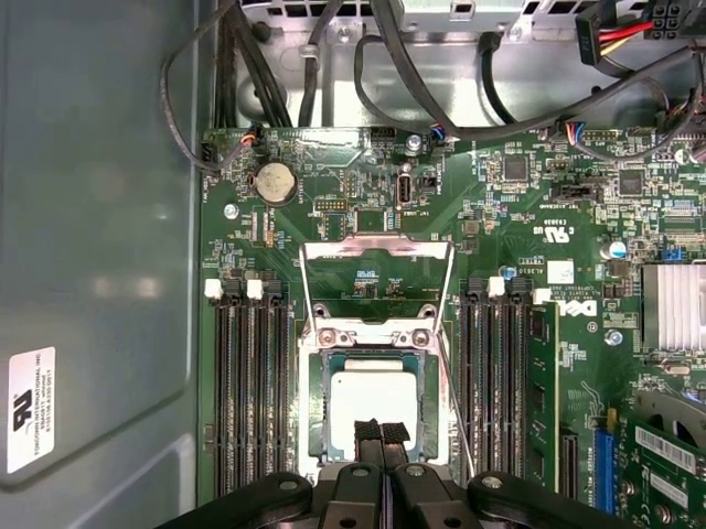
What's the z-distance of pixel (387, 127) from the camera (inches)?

About 8.7 in.

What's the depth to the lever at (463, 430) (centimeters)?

The lever at (463, 430) sits about 21.8 cm away.

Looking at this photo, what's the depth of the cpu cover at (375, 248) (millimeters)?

About 223 mm from the camera.

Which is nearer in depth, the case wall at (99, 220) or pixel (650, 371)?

The case wall at (99, 220) is in front.

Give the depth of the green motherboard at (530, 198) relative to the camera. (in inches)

I'd estimate 8.7 in.

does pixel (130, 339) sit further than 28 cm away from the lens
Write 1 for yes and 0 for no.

0

